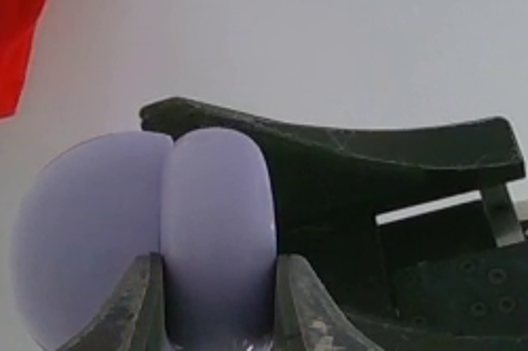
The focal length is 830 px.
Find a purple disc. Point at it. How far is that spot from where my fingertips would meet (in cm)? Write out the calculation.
Where the fingertips would meet: pixel (219, 265), depth ≈ 14.9 cm
Purple disc: pixel (216, 187), depth ≈ 13.9 cm
Ahead = object depth − fingertip depth = 13.9 − 14.9 = -1.0 cm
Right of the fingertips ≈ 0.0 cm
Down from the fingertips ≈ -1.4 cm
Total distance = √(ahead² + right² + down²) = √((-1.0)² + 0.0² + (-1.4)²) = 1.7 cm
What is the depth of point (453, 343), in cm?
21.2
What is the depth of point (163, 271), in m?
0.14
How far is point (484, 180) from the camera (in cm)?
26.0
